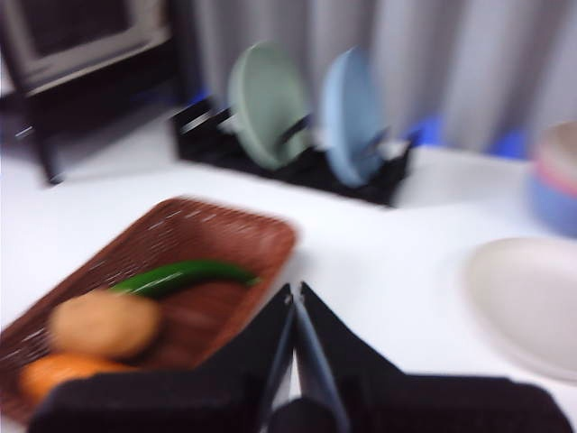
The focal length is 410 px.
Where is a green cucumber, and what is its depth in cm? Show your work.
Location: (185, 274)
Opposite edges: (109, 288), (245, 269)
Size in pixels = √((245 − 109)² + (288 − 269)²) = 137 px
True size ≈ 14.3 cm
Depth = focal length × true size ÷ size in pixels = 410 × 14.3 ÷ 137 = 42.8 cm
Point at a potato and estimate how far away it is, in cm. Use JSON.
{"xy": [105, 321], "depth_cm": 35.3}
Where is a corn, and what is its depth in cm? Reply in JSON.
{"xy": [59, 372], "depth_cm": 32.5}
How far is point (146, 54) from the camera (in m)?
0.844
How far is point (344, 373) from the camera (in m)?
0.077
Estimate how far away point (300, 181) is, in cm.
67.0
